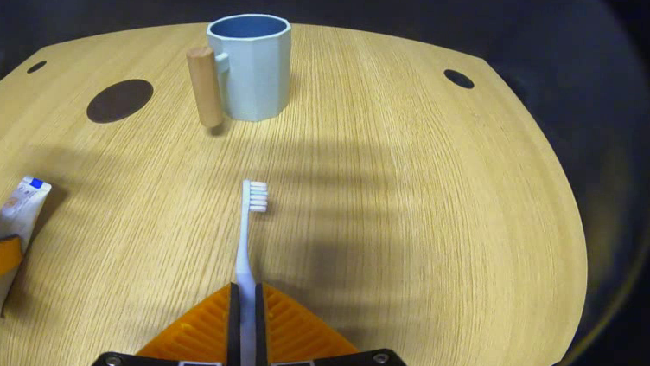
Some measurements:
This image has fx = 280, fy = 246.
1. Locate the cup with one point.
253,67
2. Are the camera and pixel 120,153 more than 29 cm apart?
Nope.
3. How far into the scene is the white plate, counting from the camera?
I'd need a view that shows the white plate, and this one doesn't.
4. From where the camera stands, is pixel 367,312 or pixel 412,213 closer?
Pixel 367,312.
